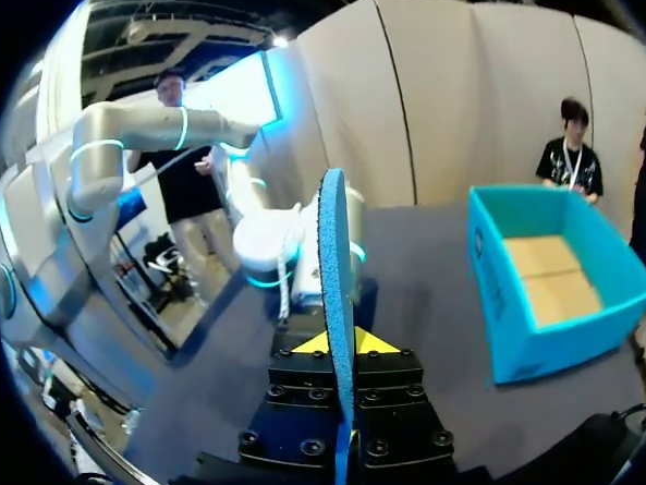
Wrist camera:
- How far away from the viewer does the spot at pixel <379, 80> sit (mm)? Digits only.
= 1127
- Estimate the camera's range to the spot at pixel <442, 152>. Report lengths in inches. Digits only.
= 49.4
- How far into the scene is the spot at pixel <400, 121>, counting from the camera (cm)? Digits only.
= 120.8
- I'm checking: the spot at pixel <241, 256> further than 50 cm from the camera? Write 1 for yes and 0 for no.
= 0
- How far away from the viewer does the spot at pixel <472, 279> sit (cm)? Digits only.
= 39.0
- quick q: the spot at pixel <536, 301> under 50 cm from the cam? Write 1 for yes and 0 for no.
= 1
